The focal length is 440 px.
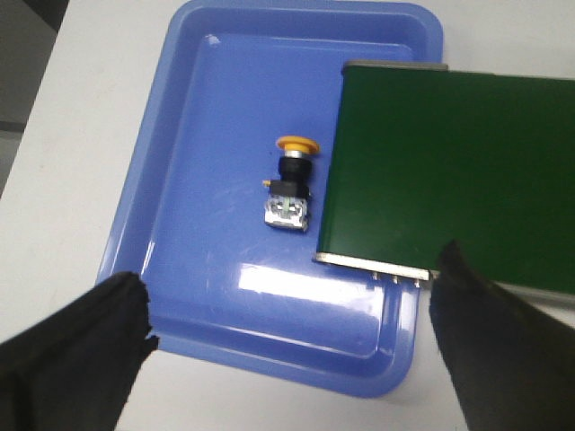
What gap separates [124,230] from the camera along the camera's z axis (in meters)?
0.387

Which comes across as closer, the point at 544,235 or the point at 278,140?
the point at 544,235

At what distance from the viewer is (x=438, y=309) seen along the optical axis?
0.110 meters

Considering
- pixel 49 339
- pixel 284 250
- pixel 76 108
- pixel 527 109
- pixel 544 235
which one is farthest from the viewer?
pixel 76 108

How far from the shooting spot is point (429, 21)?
0.389 m

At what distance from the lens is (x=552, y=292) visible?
27.7 centimetres

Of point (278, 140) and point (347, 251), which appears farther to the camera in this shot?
point (278, 140)

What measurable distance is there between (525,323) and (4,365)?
83 millimetres

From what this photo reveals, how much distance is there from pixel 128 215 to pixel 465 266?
13.42 inches

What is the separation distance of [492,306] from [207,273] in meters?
0.323

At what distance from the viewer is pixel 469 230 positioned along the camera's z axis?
296mm

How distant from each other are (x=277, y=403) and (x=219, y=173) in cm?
20.2

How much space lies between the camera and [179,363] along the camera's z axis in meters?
0.366

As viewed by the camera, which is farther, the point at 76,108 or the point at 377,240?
the point at 76,108

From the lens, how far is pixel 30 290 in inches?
16.21

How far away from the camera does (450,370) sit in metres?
0.104

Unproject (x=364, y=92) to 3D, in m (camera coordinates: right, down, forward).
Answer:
(0.059, -0.080, 0.341)

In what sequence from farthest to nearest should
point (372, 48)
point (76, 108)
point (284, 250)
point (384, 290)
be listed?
point (76, 108) > point (372, 48) > point (284, 250) > point (384, 290)

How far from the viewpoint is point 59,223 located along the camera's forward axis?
42.7 cm

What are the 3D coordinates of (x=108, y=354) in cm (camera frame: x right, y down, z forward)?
(-3.6, 3.2, 8.8)

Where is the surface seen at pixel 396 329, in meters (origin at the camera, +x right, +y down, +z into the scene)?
(0.079, 0.098, 0.322)

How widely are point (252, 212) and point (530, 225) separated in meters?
0.217

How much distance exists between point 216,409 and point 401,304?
0.167 meters
